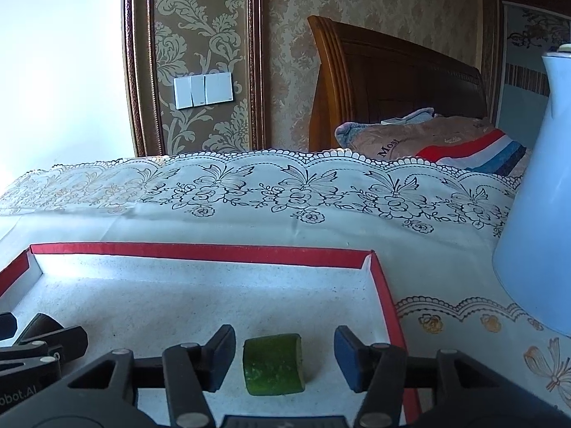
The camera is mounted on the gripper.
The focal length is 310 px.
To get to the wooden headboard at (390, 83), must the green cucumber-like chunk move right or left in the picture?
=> right
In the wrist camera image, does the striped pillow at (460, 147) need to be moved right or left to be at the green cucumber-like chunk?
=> left
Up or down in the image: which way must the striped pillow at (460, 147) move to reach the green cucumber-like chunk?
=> down
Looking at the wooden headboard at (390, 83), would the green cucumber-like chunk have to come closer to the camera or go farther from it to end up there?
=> farther
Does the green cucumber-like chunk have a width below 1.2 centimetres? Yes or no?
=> no
